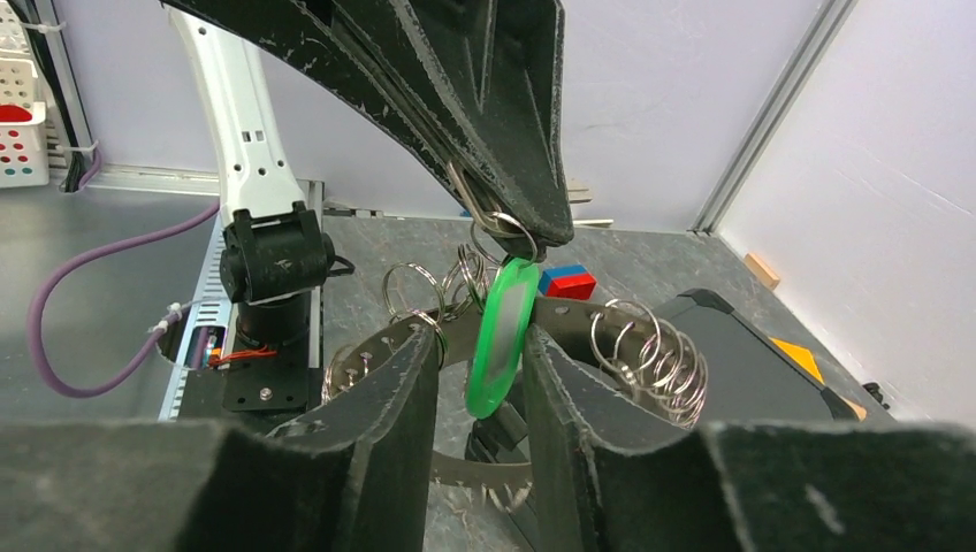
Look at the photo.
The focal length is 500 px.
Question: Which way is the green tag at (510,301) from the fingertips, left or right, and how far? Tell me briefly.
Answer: Around 0.8 cm right.

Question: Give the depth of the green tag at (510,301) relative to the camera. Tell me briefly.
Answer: 12.7 cm, roughly.

